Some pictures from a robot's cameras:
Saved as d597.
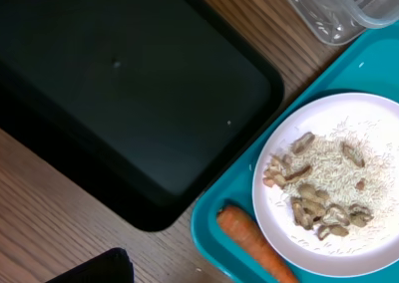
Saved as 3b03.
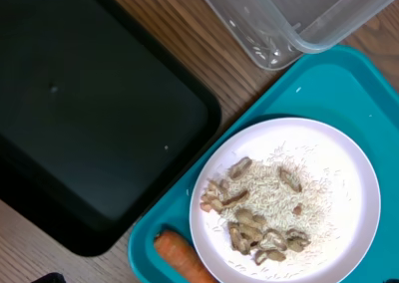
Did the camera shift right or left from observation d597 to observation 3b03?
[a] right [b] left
a
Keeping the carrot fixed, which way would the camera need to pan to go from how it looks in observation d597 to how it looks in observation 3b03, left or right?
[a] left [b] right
b
